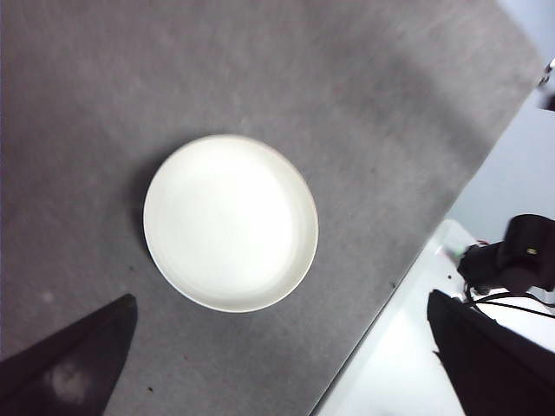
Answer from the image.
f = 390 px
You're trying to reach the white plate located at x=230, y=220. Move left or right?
left

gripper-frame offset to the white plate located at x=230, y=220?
6.5 centimetres to the left / 10.7 centimetres down / 32.9 centimetres forward

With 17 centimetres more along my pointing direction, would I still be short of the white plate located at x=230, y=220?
yes

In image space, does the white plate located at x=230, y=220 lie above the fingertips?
yes

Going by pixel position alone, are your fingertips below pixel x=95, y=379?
no

